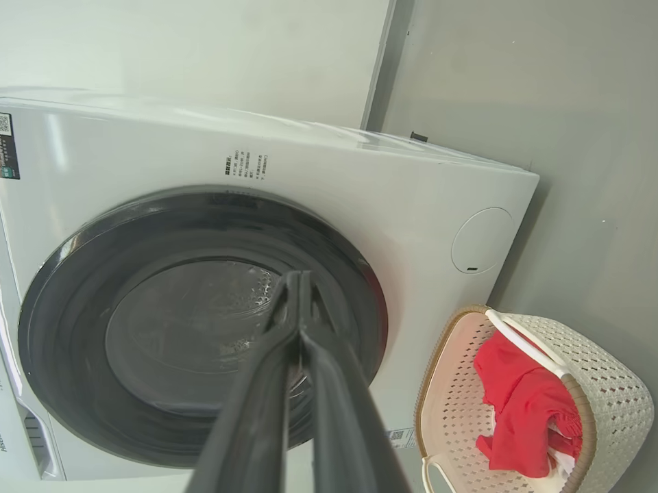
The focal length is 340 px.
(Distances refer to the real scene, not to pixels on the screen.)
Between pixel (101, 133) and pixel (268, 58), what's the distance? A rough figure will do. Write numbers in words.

Sixty-eight centimetres.

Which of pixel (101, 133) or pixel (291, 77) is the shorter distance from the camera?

Pixel (101, 133).

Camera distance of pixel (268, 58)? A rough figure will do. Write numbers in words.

Ninety-one centimetres.

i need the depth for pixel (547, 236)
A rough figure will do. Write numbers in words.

Fifty-three centimetres.

